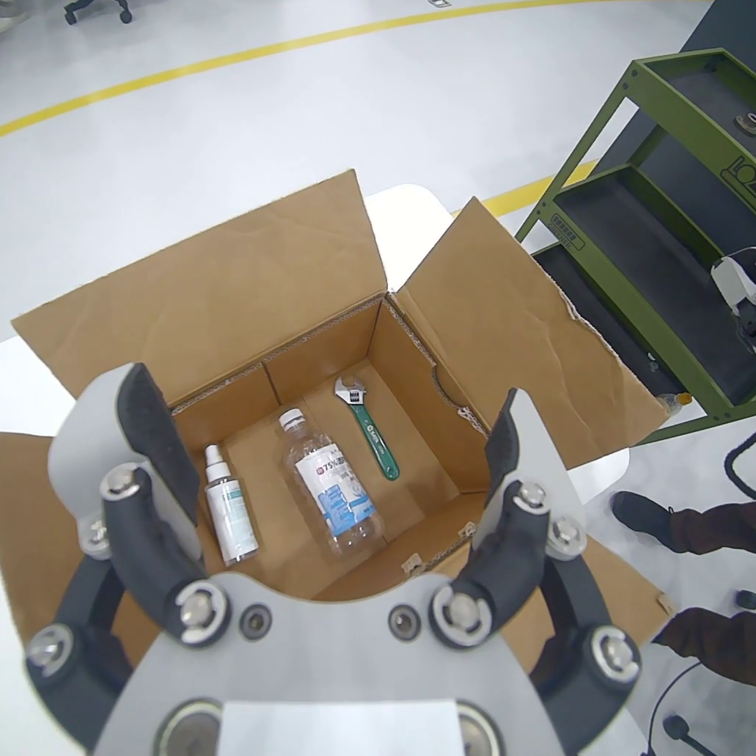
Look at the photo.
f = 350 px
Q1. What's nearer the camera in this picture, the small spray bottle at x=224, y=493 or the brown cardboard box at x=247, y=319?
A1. the brown cardboard box

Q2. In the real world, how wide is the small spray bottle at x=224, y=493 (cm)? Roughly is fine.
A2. 4 centimeters

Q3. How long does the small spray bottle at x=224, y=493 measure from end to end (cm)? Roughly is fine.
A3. 12 centimeters

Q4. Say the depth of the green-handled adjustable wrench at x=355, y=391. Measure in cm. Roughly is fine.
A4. 43 centimeters

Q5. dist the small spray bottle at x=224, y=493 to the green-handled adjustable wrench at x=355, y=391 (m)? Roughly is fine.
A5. 0.18 meters

